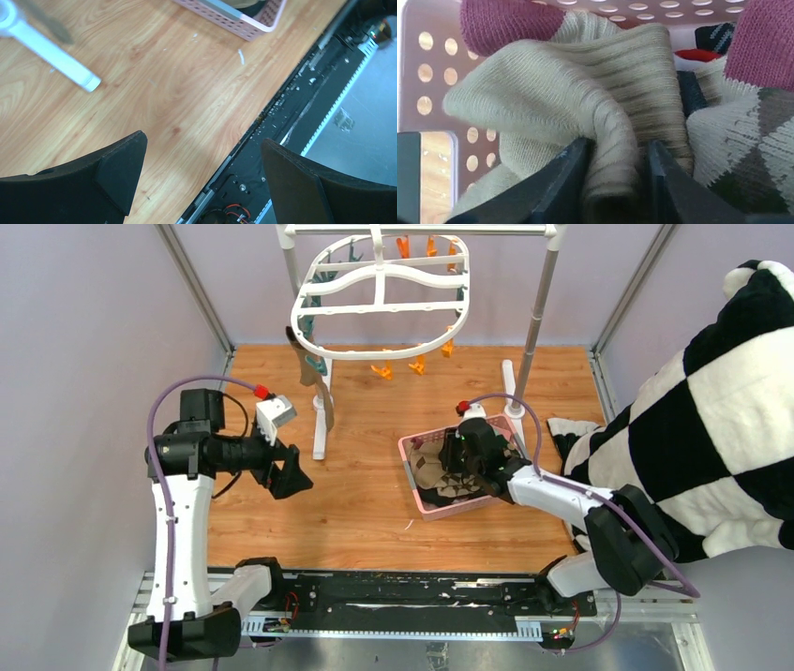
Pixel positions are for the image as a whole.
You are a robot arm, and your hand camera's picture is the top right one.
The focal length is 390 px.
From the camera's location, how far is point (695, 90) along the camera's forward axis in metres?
0.15

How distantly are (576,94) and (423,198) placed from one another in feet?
0.58

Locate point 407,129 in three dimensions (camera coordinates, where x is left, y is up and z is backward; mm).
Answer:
(80, -7, -175)

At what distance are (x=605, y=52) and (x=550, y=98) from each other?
0.03 meters

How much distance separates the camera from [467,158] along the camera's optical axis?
20.8 centimetres

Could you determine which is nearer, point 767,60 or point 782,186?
point 782,186

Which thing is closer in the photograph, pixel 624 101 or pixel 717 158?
pixel 717 158

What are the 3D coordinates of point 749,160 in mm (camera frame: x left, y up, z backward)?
(-47, -15, -114)

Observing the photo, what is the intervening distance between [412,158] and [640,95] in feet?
0.34

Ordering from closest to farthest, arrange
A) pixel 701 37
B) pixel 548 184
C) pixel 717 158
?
pixel 548 184
pixel 717 158
pixel 701 37

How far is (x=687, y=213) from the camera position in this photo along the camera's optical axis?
0.08 m

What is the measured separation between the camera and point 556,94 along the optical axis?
0.14 meters

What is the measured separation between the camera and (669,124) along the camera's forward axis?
0.14 m

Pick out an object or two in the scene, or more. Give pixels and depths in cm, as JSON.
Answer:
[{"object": "pink basket", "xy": [406, 21], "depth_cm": 17.3}, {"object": "tan sock", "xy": [568, 83], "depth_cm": 14.2}]

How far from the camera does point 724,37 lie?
201 mm

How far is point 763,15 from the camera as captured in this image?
126 millimetres

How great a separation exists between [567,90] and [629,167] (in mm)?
37

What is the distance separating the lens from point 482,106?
0.15m
